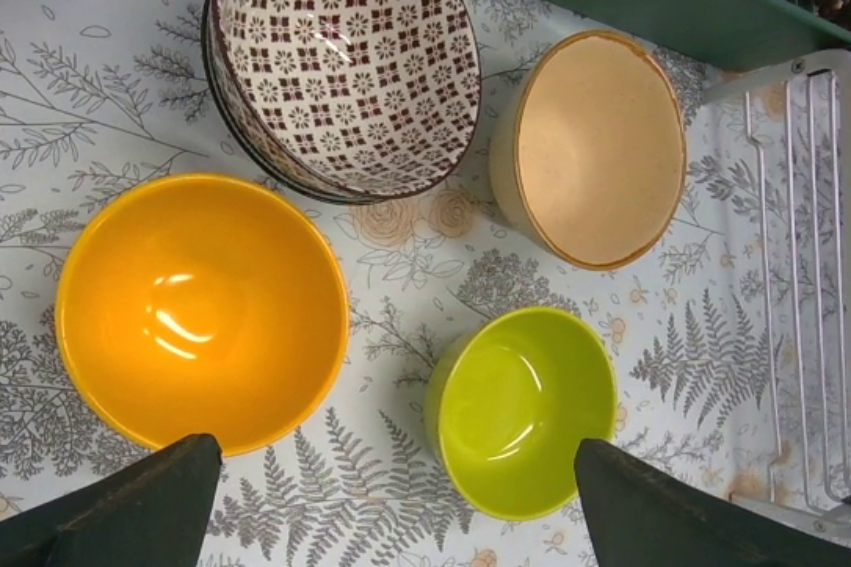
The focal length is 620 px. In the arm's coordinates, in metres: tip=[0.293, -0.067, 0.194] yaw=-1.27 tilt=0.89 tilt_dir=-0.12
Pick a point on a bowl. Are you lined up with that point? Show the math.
Bowl: at (202, 296)
Where the gripper would land if it went straight down: (261, 392)
Gap right in the picture ≈ -0.021 m
Gap up in the picture ≈ 0.041 m
Picture right, in the arm's axes = (cos(yaw), sin(yaw)) = (cos(-1.27), sin(-1.27)) = (0.296, -0.955)
Picture up, in the arm's axes = (-sin(yaw), cos(yaw)) = (0.955, 0.296)
Move = gap right · picture right + gap up · picture up = -0.021 · (0.296, -0.955) + 0.041 · (0.955, 0.296) = (0.033, 0.032) m
Goal = tip + move = (0.293, -0.067) + (0.033, 0.032) = (0.326, -0.035) m
Length of the move = √(0.033² + 0.032²) = 0.046 m
Lined up (within 0.02 m)? 0.046 ≥ 0.02, so no
